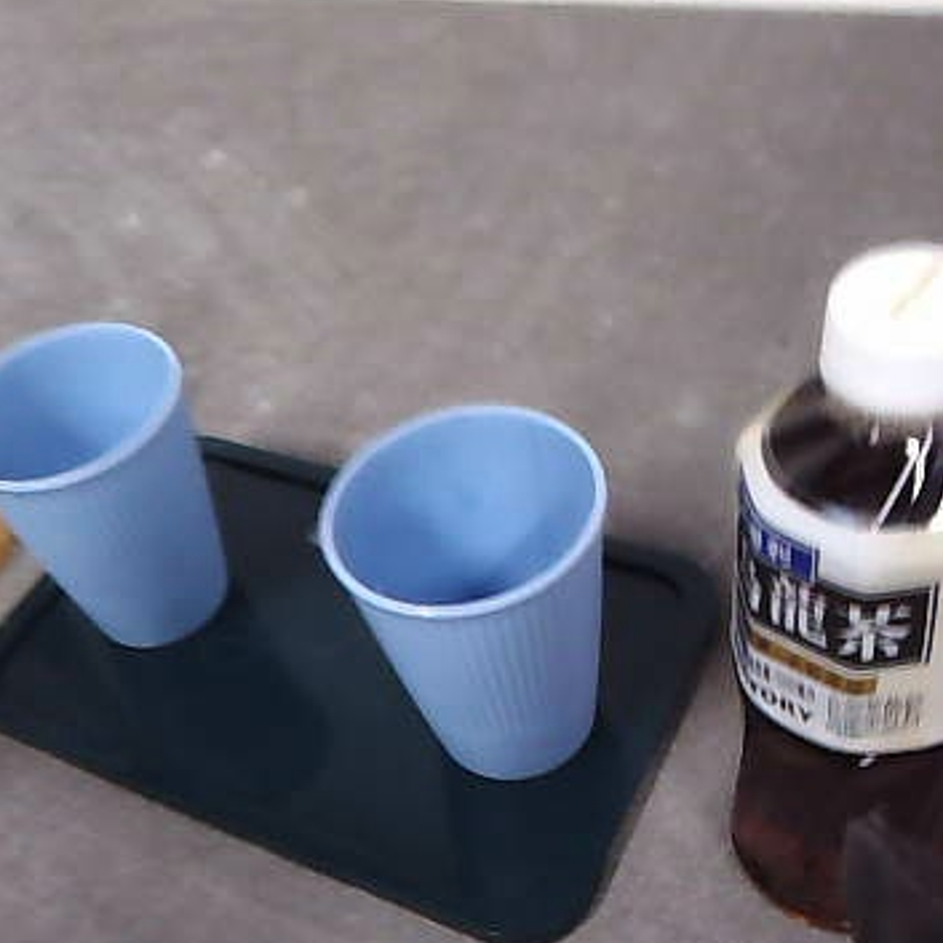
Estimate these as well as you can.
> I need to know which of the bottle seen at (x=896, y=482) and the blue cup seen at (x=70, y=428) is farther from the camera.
blue cup
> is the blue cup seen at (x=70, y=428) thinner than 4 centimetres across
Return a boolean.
False
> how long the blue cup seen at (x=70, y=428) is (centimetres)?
12.0
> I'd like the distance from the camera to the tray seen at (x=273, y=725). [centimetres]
43.4
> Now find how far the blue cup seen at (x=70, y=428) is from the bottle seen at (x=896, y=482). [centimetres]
30.9
